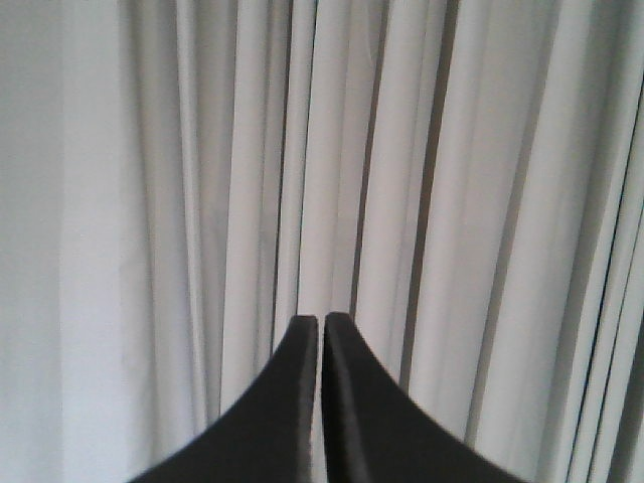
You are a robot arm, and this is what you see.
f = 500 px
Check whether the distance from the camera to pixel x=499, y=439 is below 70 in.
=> Yes.
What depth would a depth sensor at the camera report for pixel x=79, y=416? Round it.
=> 33 in.
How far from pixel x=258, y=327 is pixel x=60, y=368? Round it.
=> 13 in.
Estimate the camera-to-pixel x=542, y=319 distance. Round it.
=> 34 in.
